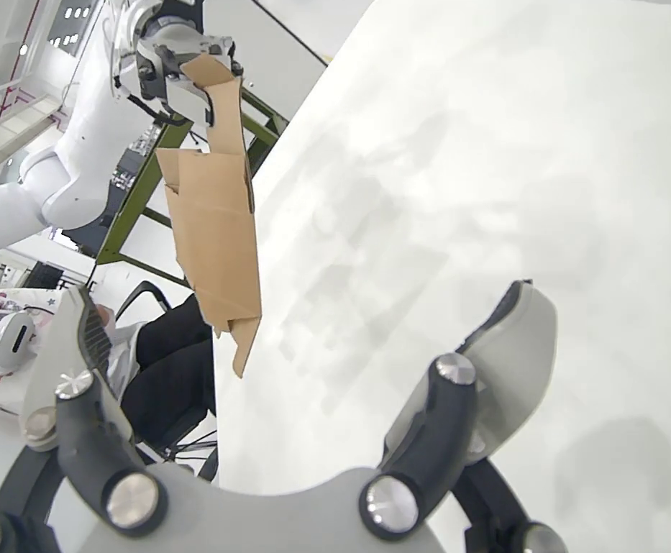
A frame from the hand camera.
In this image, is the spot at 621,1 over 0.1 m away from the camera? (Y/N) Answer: Y
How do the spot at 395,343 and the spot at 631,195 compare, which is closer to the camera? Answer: spot at 631,195
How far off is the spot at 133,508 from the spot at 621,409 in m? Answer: 0.224
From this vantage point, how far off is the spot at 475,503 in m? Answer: 0.085
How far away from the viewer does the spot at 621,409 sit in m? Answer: 0.186
